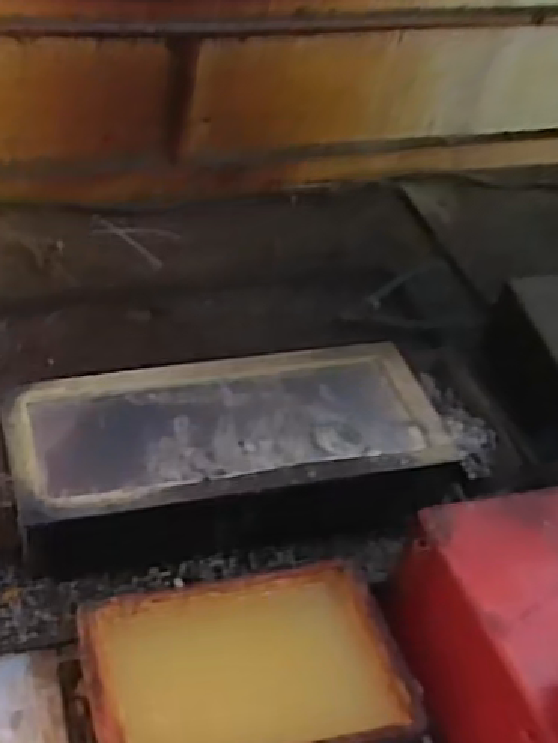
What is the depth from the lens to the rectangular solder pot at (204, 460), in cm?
72.1
